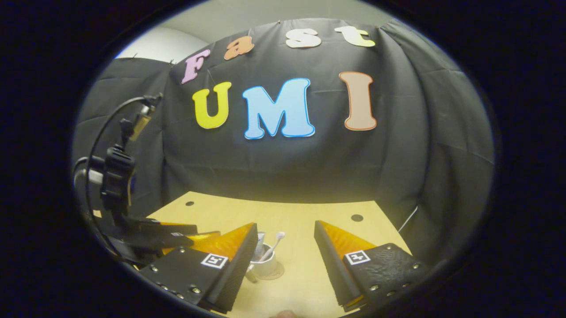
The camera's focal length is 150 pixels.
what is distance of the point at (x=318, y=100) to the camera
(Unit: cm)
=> 54.5
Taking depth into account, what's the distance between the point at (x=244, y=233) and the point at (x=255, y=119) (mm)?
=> 669
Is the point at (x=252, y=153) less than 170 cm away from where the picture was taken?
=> Yes.
